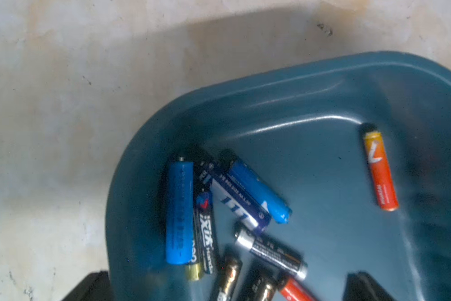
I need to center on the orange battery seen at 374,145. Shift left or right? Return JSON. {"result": "right"}
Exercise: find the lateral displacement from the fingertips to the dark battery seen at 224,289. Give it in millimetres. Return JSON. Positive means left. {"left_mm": 6}
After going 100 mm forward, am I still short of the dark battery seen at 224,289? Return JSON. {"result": false}
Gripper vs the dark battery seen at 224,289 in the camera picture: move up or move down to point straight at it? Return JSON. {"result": "down"}
